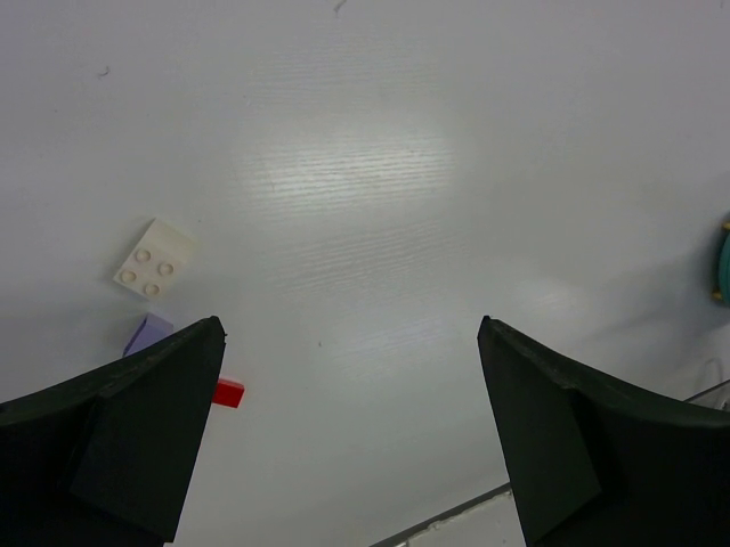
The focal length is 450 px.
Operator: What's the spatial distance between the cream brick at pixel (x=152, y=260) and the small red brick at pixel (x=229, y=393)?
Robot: 11 cm
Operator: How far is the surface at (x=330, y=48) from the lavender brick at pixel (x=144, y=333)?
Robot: 24 cm
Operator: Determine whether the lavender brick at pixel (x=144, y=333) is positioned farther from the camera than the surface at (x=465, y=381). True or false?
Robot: false
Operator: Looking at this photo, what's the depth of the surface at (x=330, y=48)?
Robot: 33 cm
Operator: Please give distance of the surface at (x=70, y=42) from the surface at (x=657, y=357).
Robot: 65 cm
